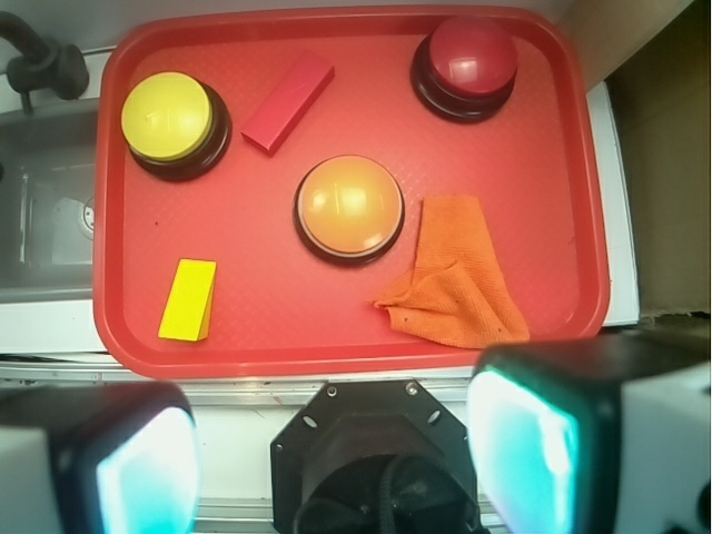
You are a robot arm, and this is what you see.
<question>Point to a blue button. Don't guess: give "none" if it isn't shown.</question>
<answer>none</answer>
<question>Not the pixel distance, the real one: how far is point (508, 98) from the orange button at (348, 204)? Reply in plain English. Don't guess: give "none" if it isn't shown.</question>
<answer>Estimated: 17.8 cm.</answer>
<question>does point (237, 333) sit further than 50 cm away from the lens</question>
<answer>No.</answer>
<question>Locate a yellow button and estimate the distance from the camera (cm). Don't guess: give "none" if it isn't shown.</question>
<answer>(169, 116), 27.1 cm</answer>
<question>How far does the red button at (470, 58) lie from the point of view of this shot? Reply in plain English. Don't guess: give "none" if it isn't shown.</question>
<answer>Close to 27.8 cm.</answer>
<question>Locate the red block with one point. Don't guess: give "none" if it isn't shown.</question>
<answer>(287, 104)</answer>
